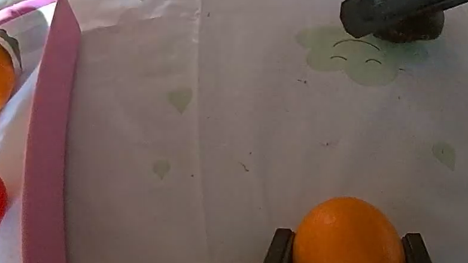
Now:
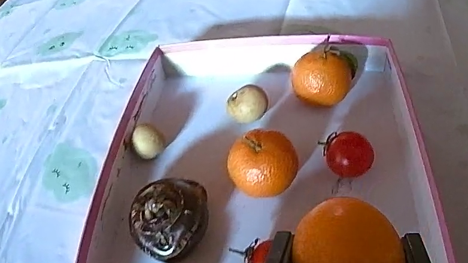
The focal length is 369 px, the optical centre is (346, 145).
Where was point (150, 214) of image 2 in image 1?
out of view
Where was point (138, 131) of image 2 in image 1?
out of view
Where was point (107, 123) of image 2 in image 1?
out of view
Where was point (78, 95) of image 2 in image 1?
out of view
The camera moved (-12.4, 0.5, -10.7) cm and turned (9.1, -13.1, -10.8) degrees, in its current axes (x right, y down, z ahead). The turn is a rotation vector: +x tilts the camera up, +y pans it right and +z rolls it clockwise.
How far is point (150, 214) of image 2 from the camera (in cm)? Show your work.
Same point in image 1: out of view, so can't triangulate
Estimated depth ≈ 17.0 cm
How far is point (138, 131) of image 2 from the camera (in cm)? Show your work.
Same point in image 1: out of view, so can't triangulate
Estimated depth ≈ 20.9 cm
